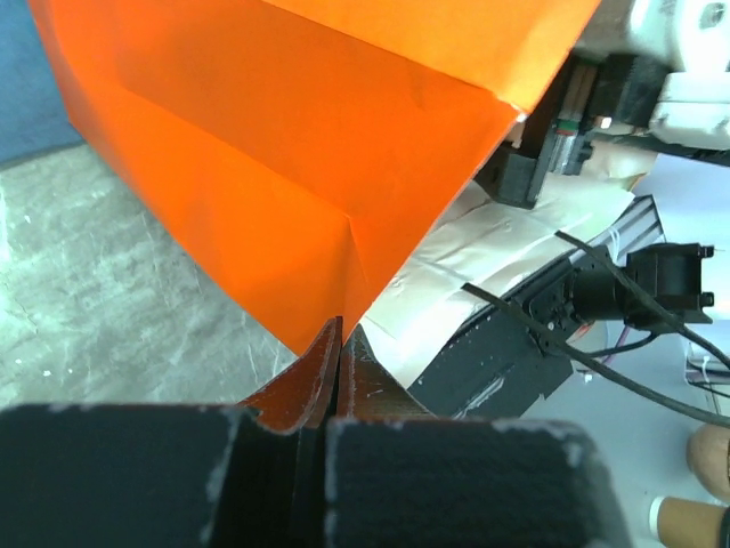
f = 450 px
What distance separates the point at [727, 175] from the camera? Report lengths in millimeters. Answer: 631 millimeters
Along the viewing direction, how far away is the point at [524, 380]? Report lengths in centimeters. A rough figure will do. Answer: 48 centimeters
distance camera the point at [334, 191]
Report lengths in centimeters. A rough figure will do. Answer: 14 centimeters
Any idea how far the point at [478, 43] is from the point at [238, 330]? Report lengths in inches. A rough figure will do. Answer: 10 inches
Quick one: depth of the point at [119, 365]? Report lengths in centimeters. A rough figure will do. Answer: 27 centimeters
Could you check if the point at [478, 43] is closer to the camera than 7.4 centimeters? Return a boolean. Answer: False
